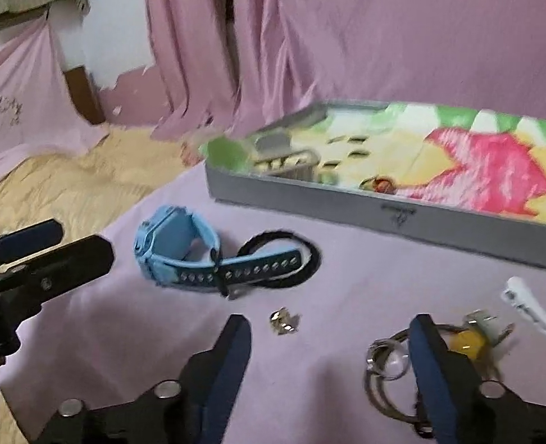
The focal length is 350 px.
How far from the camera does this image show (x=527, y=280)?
0.171 m

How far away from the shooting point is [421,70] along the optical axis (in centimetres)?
85.6

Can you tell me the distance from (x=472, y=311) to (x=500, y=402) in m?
0.121

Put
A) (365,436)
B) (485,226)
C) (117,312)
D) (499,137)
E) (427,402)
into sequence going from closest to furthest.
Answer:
(427,402) → (365,436) → (485,226) → (117,312) → (499,137)

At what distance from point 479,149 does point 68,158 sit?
199.6 cm

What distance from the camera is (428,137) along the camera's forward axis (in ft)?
1.222

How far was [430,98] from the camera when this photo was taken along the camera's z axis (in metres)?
0.877

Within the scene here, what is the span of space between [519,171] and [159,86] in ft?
6.229

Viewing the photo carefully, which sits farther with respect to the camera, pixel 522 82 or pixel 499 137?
pixel 522 82

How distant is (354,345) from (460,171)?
22.8cm

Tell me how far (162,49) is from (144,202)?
159.0 centimetres

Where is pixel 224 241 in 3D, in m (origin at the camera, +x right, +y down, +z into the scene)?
(-0.037, 0.015, 0.263)

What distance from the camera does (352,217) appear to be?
0.241 metres

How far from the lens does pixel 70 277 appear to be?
0.124 meters

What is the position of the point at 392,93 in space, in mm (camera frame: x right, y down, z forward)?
(338, -382, 919)

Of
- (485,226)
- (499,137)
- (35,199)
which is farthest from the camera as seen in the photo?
(35,199)

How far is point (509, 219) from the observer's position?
0.170m

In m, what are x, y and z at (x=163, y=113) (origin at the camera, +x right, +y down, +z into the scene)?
(-0.657, -0.628, 1.891)

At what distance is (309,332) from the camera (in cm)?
17.7

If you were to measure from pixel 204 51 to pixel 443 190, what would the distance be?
1.454m

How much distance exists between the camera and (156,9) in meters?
1.449
